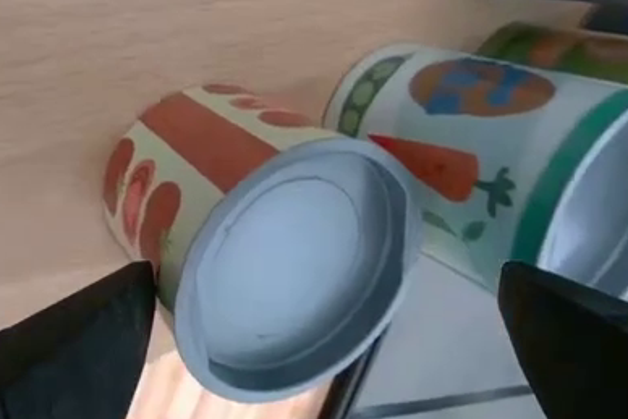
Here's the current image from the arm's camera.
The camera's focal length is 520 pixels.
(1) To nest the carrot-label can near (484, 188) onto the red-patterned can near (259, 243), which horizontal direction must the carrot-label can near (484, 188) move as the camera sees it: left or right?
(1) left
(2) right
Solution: 1
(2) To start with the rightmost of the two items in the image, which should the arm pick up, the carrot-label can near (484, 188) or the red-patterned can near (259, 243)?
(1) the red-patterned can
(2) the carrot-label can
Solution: 2
